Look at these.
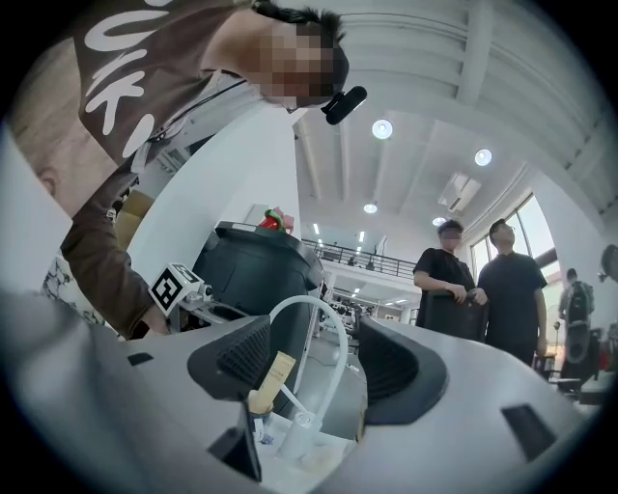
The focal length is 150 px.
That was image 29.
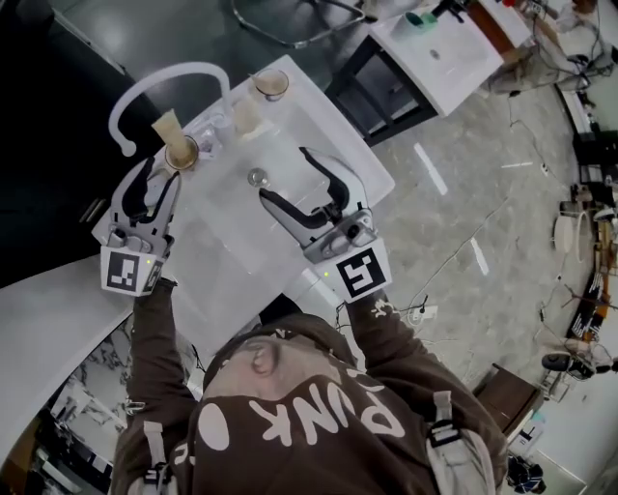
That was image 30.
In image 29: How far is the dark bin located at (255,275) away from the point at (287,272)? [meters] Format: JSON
{"answer_m": 0.12}
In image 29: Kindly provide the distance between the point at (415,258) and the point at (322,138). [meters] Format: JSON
{"answer_m": 6.41}
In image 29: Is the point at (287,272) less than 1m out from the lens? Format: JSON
{"answer": true}
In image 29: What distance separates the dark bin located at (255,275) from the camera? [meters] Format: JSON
{"answer_m": 0.53}
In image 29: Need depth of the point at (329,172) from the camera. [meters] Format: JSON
{"answer_m": 5.88}
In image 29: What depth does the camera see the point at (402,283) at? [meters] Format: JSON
{"answer_m": 5.43}
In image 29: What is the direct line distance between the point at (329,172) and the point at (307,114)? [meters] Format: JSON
{"answer_m": 2.50}
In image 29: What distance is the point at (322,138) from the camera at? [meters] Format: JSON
{"answer_m": 4.61}
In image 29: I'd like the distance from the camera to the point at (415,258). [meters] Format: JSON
{"answer_m": 5.86}
